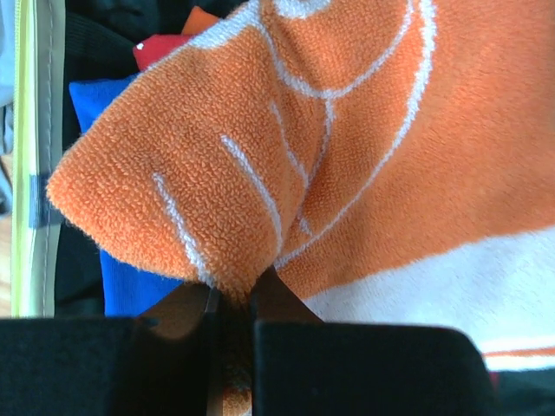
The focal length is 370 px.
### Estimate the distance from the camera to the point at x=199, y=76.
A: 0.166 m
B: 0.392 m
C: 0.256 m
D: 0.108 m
D

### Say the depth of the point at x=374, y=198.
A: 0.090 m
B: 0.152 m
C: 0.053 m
B

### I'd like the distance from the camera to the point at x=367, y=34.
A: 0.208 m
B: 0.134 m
B

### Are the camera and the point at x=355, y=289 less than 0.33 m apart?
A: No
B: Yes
B

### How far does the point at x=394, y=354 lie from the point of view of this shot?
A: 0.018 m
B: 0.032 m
B

